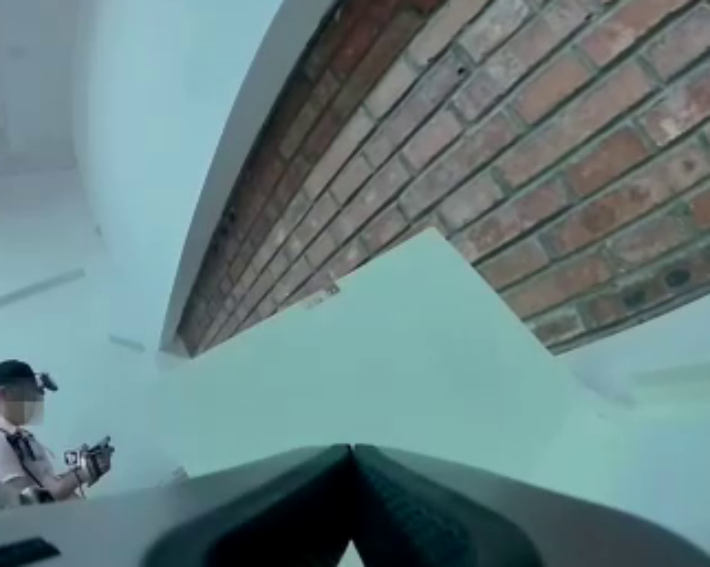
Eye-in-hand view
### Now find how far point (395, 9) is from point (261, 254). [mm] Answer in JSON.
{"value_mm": 691}

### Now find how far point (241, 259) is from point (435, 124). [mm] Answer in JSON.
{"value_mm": 744}

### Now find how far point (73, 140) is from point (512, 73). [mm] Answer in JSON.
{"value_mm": 2846}

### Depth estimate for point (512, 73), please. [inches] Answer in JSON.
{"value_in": 15.0}

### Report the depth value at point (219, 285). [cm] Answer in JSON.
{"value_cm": 120.1}

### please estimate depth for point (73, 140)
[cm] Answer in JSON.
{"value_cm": 190.7}

